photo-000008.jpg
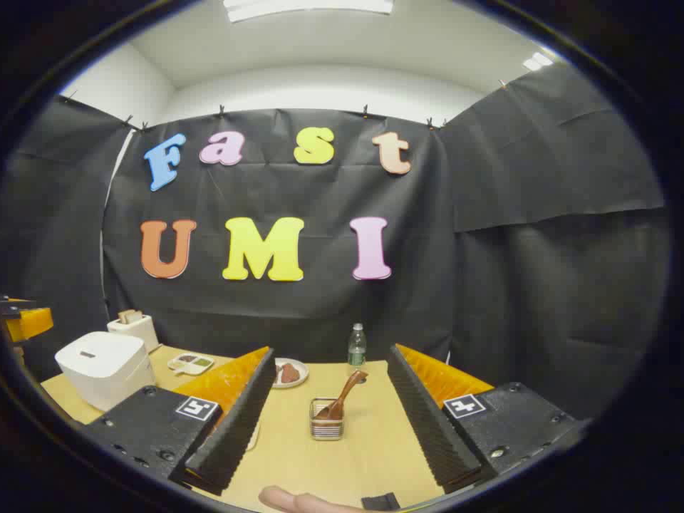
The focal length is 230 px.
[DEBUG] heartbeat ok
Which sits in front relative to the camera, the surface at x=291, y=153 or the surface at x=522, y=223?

surface at x=522, y=223

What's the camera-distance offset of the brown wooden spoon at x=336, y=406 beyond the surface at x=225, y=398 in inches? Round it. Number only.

12

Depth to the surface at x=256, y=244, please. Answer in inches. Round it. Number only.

38

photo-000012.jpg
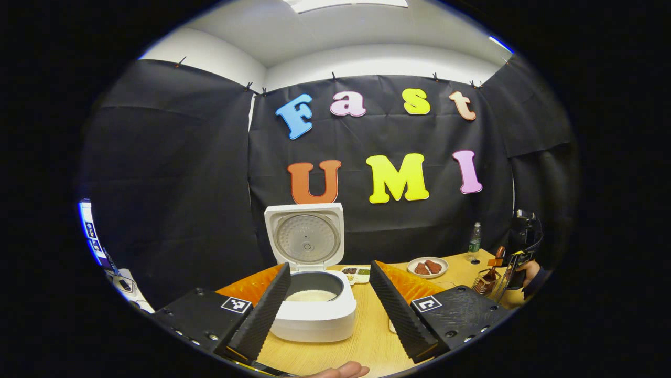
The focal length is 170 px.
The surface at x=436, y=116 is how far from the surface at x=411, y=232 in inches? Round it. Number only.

32

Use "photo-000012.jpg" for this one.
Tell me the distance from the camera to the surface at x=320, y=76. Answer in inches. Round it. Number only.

39

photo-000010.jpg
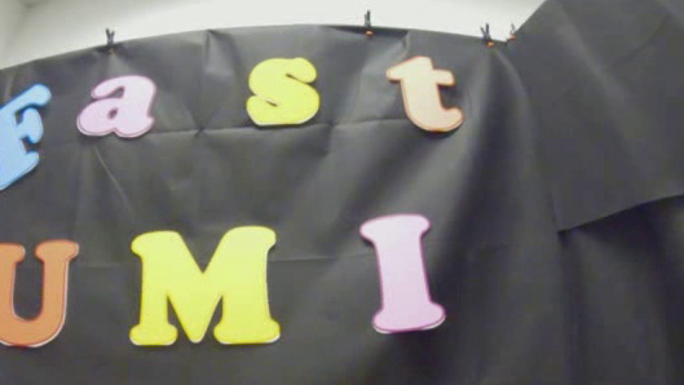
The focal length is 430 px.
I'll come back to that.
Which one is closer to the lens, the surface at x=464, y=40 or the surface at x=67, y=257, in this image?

surface at x=67, y=257

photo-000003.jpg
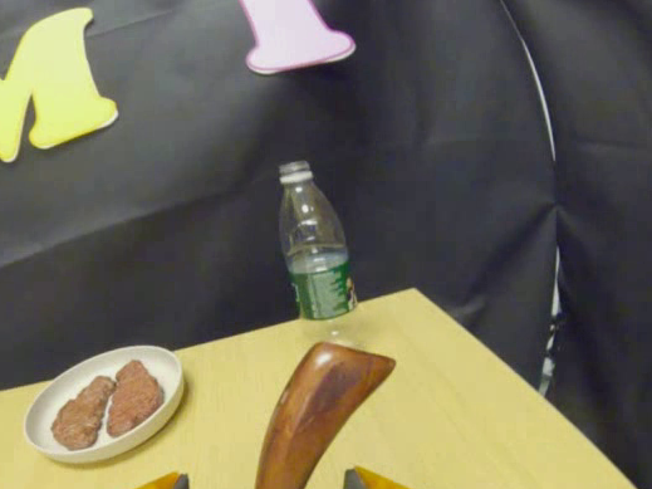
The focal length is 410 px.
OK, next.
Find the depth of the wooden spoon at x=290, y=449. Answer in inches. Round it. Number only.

4

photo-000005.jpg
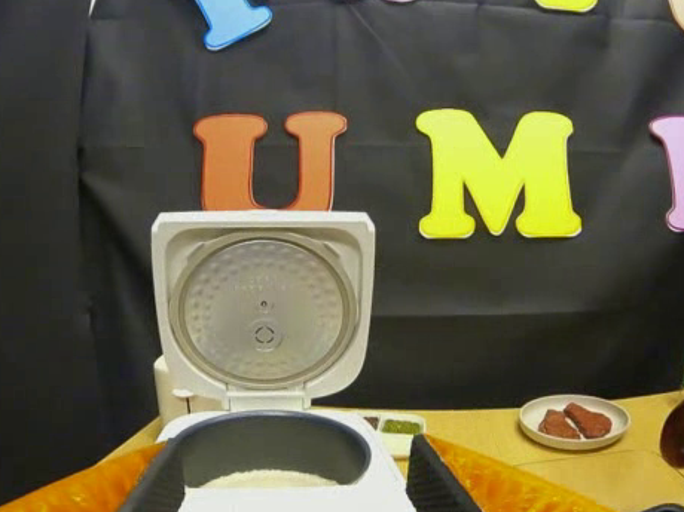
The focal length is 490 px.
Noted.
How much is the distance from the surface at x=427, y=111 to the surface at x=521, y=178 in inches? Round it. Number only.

10

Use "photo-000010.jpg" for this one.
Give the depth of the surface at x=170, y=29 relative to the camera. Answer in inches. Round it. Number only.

52

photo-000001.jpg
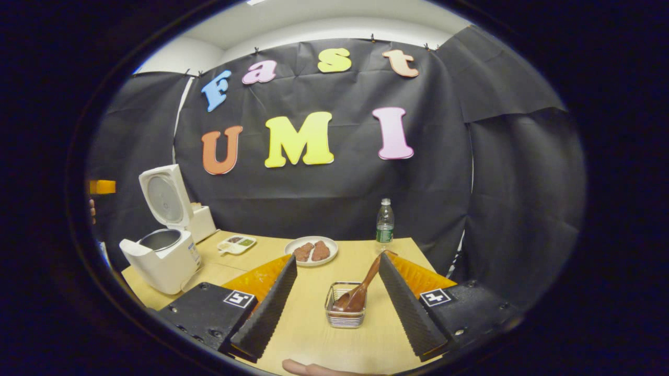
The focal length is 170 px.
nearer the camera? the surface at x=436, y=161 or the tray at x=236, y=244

tray at x=236, y=244

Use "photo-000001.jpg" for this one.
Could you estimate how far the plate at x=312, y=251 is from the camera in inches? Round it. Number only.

23

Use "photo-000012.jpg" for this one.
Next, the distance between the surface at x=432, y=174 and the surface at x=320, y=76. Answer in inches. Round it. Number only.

44

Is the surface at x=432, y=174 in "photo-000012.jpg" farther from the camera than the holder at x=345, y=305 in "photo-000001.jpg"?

Yep.

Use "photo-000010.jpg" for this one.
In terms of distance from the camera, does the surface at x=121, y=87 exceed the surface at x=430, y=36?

Nope.

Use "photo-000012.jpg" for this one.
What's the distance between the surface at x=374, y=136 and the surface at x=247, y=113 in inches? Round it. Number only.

34

